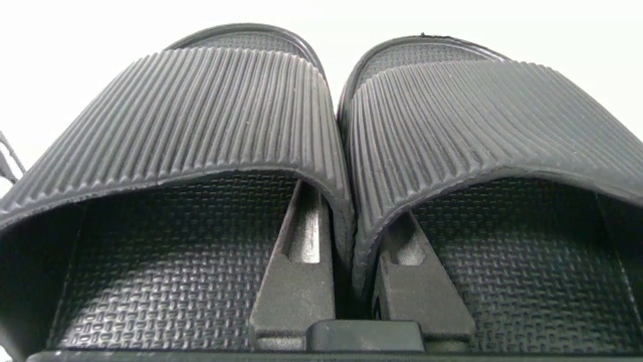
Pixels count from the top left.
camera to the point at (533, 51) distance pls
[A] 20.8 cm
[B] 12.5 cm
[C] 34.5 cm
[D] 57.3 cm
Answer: C
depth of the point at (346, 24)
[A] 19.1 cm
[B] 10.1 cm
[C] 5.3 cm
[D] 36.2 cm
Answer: D
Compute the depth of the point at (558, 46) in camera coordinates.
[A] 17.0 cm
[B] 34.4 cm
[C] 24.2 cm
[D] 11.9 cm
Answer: B
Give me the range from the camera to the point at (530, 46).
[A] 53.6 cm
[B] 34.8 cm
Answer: B
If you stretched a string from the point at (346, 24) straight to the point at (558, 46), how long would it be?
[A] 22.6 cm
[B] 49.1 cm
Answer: A
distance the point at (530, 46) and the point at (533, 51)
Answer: 0.7 cm
